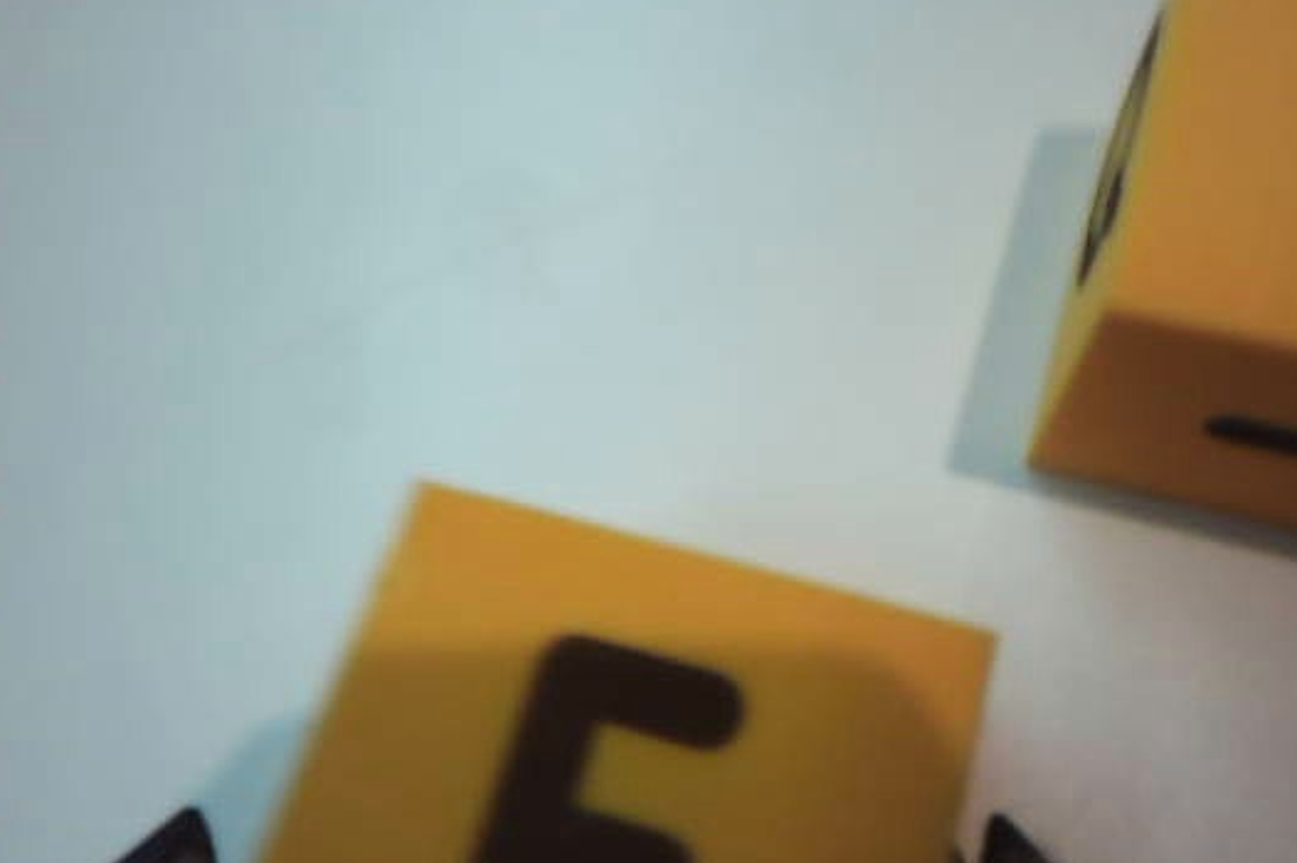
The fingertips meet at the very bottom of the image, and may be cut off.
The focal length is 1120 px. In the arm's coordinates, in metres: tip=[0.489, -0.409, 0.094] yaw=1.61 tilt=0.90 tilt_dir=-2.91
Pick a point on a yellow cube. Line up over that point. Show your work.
Yellow cube: pixel (1261, 356)
Going straight down, the gripper lands at: (589, 855)
Offset right in the picture ≈ 0.058 m
Offset up in the picture ≈ 0.041 m
Picture right, in the arm's axes = (cos(yaw), sin(yaw)) = (cos(1.61), sin(1.61)) = (-0.039, 0.999)
Picture up, in the arm's axes = (-sin(yaw), cos(yaw)) = (-0.999, -0.039)
Move = offset right × picture right + offset up × picture up = 0.058 × (-0.039, 0.999) + 0.041 × (-0.999, -0.039) = (-0.043, 0.056) m
New position = tip + move = (0.489, -0.409) + (-0.043, 0.056) = (0.446, -0.353) m
Distance to move = √((-0.043)² + 0.056²) = 0.071 m
Lined up before the move (within 0.02 m)? 0.071 ≥ 0.02, so no
